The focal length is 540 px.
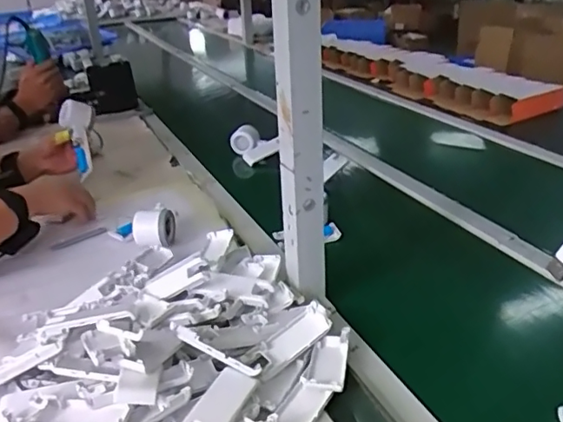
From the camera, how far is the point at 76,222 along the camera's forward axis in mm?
919

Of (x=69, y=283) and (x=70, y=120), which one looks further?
(x=70, y=120)

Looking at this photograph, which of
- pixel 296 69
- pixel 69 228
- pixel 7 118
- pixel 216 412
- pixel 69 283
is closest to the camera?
pixel 216 412

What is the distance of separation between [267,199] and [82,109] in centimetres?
44.1

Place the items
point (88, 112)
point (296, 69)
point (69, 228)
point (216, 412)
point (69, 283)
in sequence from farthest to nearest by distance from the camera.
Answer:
point (88, 112) → point (69, 228) → point (69, 283) → point (296, 69) → point (216, 412)

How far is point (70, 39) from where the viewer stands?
2013 mm

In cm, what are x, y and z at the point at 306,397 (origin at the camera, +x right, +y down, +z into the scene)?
(2.5, 18.9, 54.1)

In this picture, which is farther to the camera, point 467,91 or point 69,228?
point 467,91

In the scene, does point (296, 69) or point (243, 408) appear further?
point (296, 69)

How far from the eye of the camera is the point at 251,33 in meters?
2.578

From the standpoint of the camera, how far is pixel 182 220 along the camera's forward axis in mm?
929

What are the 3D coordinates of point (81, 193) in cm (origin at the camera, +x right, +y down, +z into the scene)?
(-34.1, -3.0, 91.1)

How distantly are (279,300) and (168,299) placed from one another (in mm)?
137

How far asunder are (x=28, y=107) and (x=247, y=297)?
108.1 cm

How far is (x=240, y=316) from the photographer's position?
64.0 cm

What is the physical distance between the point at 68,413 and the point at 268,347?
21.1 centimetres

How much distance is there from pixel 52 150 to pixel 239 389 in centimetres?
69.9

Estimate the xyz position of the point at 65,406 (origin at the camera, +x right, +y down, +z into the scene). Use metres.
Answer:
(-0.204, 0.185, 0.506)

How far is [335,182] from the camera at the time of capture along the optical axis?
3.326 ft

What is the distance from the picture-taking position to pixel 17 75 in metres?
1.972

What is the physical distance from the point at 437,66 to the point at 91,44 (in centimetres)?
128.8

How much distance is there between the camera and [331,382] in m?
0.537

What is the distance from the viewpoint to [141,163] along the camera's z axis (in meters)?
1.331
